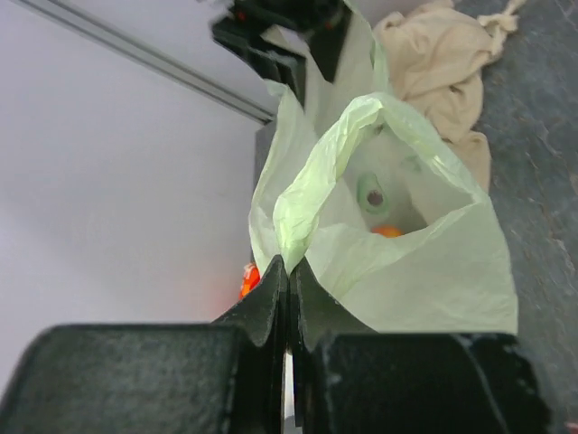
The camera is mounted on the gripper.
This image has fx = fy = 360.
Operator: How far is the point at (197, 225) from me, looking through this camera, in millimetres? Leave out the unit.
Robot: 666
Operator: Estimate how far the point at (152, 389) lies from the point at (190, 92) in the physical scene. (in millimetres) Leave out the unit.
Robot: 766
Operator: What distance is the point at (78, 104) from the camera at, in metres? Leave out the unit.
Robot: 0.563
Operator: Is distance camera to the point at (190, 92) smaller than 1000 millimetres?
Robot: Yes.
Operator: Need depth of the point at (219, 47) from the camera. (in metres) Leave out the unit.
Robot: 0.641
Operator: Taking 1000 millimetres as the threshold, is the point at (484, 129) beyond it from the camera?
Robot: No.
